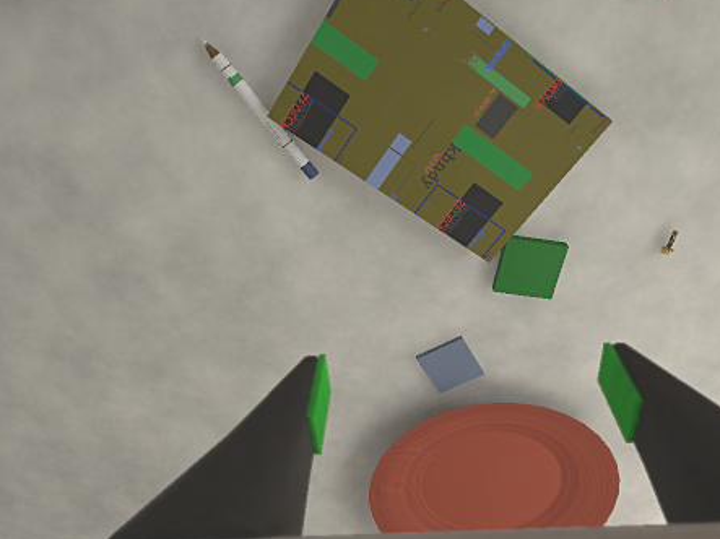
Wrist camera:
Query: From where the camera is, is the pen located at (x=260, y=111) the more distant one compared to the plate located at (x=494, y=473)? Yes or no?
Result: No
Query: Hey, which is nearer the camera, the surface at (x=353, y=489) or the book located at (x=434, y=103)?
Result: Going with the book located at (x=434, y=103).
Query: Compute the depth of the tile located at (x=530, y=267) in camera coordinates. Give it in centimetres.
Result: About 41.9 cm from the camera.
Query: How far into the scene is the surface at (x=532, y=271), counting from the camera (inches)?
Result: The camera is 16.6 in from the surface at (x=532, y=271).
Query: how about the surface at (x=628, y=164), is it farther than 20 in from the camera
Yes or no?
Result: No
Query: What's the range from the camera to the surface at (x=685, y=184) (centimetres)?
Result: The depth is 38.4 cm.
